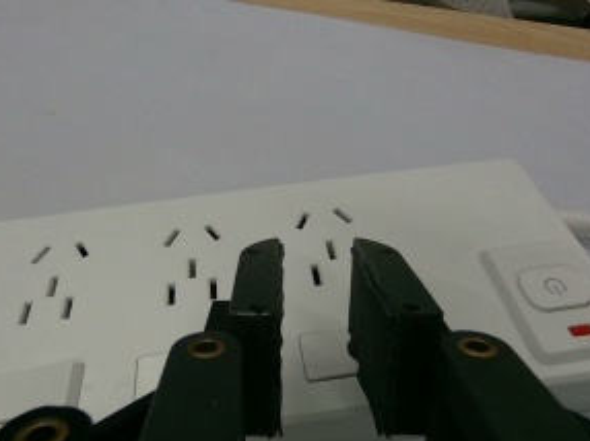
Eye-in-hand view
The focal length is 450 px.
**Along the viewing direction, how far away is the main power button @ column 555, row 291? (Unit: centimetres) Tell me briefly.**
From the lens, the main power button @ column 555, row 291 is about 12.2 centimetres away.

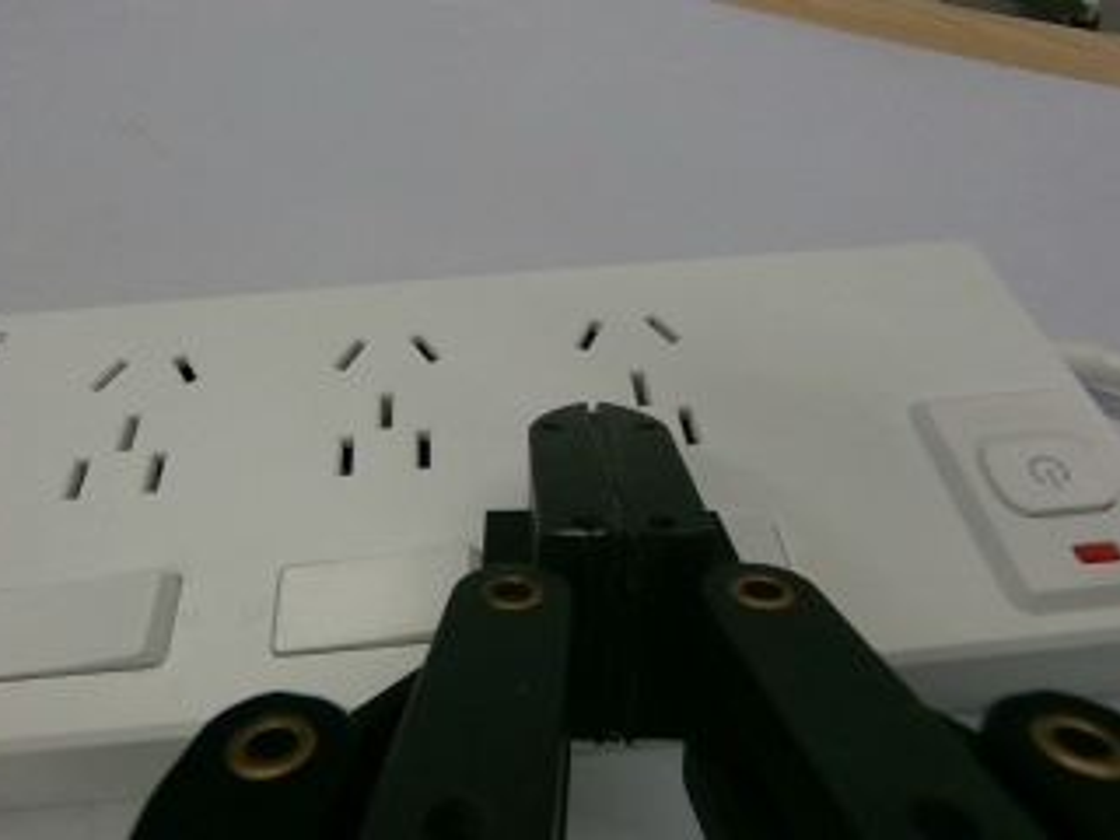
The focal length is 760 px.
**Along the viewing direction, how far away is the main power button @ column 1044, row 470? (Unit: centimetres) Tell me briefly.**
From the lens, the main power button @ column 1044, row 470 is about 11.5 centimetres away.

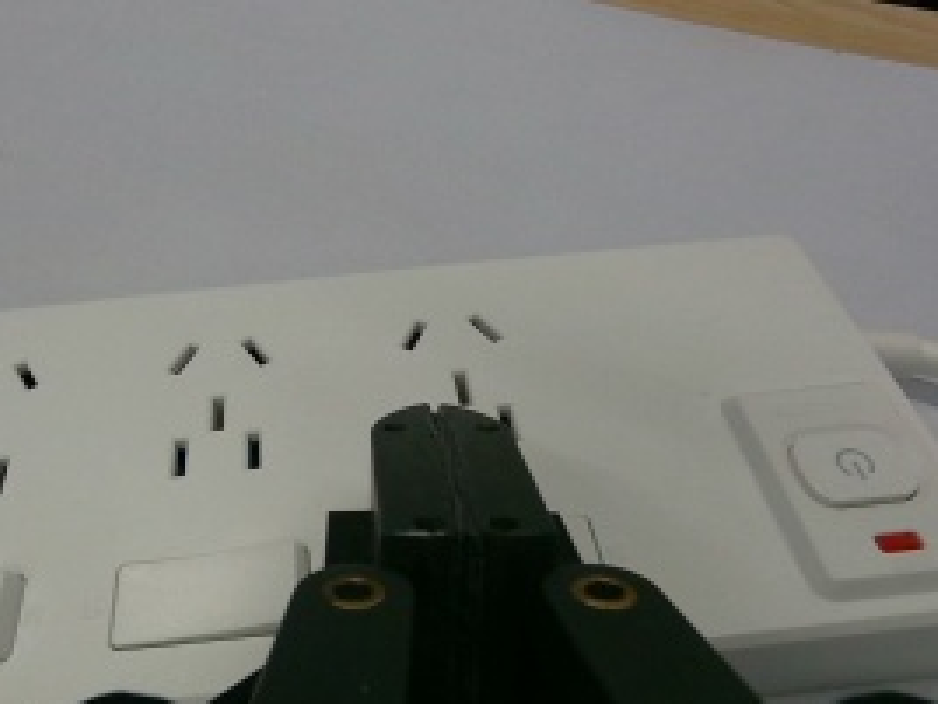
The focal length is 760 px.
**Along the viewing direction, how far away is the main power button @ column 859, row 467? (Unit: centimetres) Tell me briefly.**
From the lens, the main power button @ column 859, row 467 is about 11.8 centimetres away.

